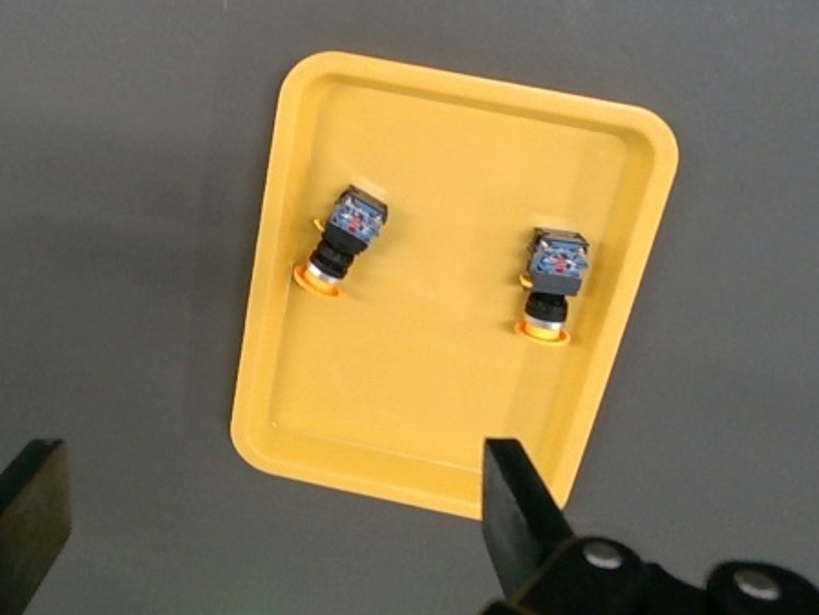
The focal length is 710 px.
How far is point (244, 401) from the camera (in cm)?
55.4
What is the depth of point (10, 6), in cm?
51.9
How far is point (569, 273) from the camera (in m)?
0.49
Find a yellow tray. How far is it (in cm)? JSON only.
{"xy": [373, 390], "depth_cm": 56.5}
